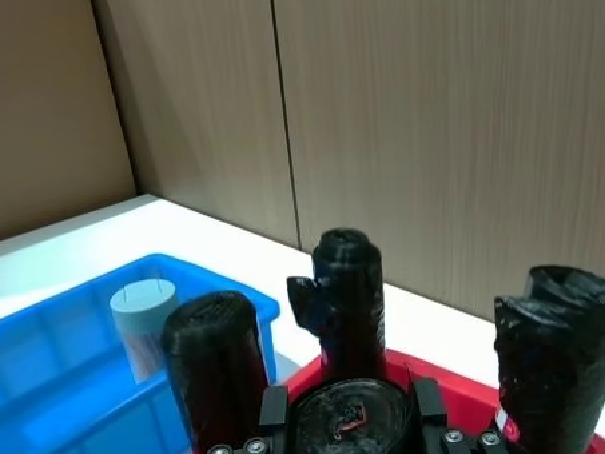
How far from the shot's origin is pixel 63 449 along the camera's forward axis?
0.300 meters

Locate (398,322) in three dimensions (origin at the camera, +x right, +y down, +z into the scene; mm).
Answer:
(94, 93, 504)

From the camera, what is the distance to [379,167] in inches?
20.62

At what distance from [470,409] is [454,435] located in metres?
0.182

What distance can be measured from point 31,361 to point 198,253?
27.3cm

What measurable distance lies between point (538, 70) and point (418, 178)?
150 millimetres

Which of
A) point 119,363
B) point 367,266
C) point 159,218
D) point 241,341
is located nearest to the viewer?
point 241,341

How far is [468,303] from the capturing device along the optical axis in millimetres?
498

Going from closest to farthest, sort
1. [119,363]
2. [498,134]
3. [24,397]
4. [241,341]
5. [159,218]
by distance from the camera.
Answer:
[241,341]
[498,134]
[24,397]
[119,363]
[159,218]

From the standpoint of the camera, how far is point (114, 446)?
328 mm

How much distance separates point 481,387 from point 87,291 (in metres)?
0.342

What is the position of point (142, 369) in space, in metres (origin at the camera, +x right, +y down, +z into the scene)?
(-0.126, 0.113, 0.424)

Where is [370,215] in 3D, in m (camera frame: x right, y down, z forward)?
(0.073, -0.012, 0.556)

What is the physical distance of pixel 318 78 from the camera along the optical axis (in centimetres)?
54.4

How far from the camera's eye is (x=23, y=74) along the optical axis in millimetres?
778

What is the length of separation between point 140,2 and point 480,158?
0.539 metres

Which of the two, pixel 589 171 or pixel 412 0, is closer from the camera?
pixel 589 171

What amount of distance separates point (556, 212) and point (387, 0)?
9.03 inches

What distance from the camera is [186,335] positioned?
220 millimetres

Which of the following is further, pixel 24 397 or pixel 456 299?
pixel 456 299

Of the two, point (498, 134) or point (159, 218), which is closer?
point (498, 134)

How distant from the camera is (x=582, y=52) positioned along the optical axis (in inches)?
13.75

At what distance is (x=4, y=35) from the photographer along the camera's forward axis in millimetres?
752
